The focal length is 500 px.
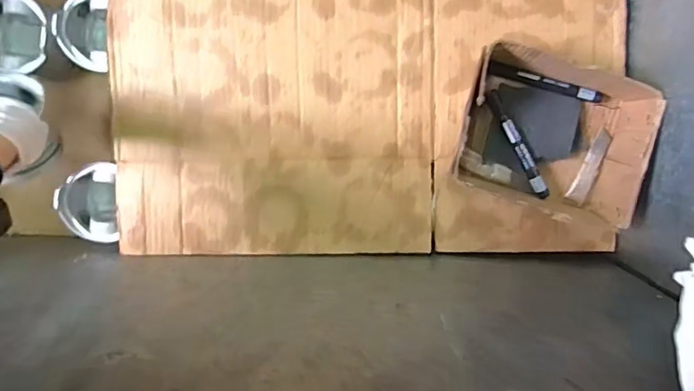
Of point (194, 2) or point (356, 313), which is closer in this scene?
point (356, 313)

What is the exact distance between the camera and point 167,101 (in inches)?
25.43

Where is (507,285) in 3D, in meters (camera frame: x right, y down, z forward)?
(0.168, 0.093, 0.514)

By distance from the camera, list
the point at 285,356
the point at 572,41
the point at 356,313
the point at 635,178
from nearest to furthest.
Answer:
the point at 285,356, the point at 356,313, the point at 635,178, the point at 572,41

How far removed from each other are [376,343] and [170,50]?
0.445 metres

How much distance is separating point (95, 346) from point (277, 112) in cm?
33.3

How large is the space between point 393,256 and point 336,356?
28.3 centimetres

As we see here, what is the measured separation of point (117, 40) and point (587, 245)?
64.0 centimetres

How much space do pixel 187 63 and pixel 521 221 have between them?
464mm

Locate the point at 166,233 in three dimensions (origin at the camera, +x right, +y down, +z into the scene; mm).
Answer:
(-226, 47, 667)

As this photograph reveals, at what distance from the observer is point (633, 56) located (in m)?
0.565

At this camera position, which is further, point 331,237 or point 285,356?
point 331,237

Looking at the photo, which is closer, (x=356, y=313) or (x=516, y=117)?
(x=356, y=313)

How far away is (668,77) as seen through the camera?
1.622 feet

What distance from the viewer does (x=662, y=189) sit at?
51.3 cm

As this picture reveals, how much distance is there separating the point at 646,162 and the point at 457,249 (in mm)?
244

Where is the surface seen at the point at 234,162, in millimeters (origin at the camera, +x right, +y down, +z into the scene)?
(-139, -42, 650)

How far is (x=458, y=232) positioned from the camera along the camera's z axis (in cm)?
63.8

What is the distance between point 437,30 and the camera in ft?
1.977

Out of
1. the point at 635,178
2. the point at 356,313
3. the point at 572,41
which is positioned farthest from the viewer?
the point at 572,41

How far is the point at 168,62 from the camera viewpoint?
636mm

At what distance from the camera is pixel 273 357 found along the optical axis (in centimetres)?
37.4

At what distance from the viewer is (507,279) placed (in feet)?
1.765
